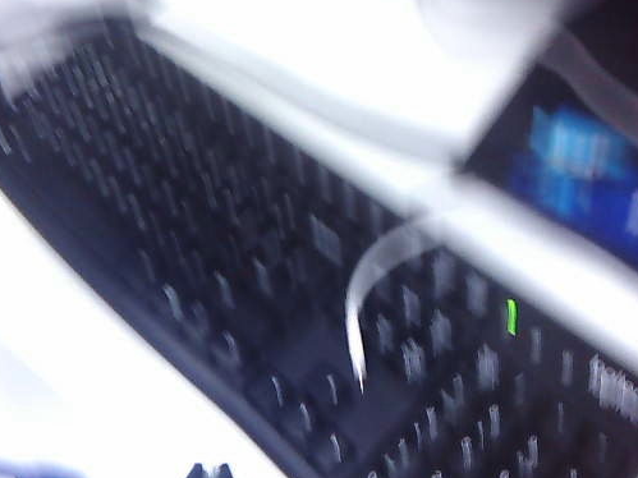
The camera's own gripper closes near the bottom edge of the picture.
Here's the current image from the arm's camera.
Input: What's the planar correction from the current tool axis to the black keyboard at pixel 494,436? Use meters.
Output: Right 0.110 m, then down 0.128 m.
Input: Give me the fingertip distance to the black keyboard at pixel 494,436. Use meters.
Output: Approx. 0.206 m.
